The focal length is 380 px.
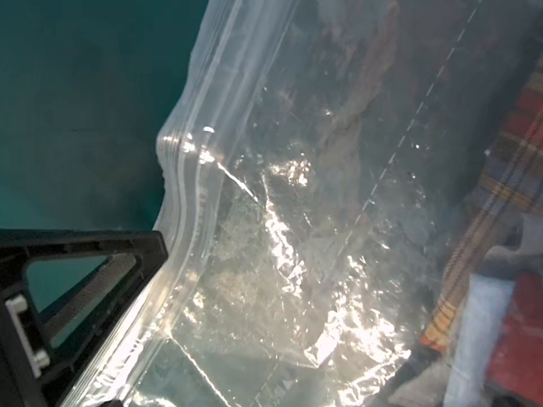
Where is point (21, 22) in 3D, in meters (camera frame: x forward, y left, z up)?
(0.233, 0.141, 0.095)

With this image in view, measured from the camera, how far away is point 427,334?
7.65 inches

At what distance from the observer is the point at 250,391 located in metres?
0.22

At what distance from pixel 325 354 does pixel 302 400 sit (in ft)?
0.10

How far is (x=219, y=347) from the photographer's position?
0.735ft

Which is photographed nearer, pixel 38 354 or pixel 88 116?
pixel 38 354

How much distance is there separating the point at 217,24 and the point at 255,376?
183mm

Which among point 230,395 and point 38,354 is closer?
point 38,354

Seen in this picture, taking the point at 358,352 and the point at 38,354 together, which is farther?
the point at 358,352

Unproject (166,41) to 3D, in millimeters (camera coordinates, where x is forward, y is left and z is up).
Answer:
(213, 55, 80)

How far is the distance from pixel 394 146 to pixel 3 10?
23.2cm

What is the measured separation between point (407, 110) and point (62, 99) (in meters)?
0.19

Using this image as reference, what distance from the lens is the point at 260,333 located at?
21.7 cm

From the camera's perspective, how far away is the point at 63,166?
9.35 inches

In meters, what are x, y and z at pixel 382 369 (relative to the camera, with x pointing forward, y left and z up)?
(0.203, -0.062, -0.086)

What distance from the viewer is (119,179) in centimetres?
22.9

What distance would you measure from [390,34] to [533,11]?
0.205 ft

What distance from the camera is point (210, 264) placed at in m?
0.22

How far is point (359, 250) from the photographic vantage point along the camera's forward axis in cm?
19.9

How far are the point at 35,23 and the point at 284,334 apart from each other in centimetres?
21.7

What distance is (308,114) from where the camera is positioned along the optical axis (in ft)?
0.65
